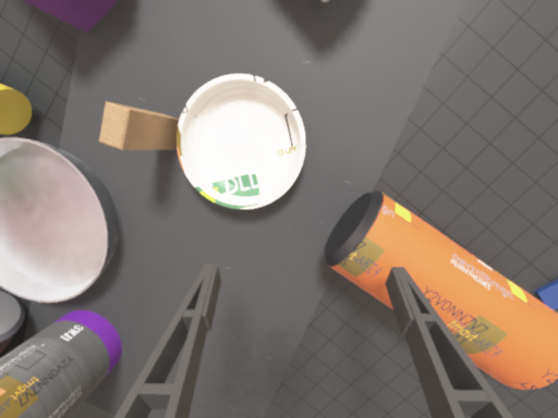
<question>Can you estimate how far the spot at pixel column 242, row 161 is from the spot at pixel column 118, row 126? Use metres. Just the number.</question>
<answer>0.08</answer>
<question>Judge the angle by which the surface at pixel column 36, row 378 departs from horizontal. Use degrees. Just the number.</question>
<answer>90</answer>
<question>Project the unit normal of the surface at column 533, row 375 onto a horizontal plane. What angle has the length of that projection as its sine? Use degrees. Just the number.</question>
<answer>14</answer>
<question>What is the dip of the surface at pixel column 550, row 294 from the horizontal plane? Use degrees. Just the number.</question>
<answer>1</answer>
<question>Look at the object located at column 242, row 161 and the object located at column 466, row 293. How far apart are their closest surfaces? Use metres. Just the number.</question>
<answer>0.04</answer>
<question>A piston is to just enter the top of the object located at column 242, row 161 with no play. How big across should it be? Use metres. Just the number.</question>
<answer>0.08</answer>
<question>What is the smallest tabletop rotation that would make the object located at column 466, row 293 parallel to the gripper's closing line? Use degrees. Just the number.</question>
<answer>33</answer>
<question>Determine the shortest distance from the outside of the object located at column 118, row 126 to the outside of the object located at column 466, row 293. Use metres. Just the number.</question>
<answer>0.12</answer>
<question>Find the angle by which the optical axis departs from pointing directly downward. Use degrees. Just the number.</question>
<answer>14</answer>
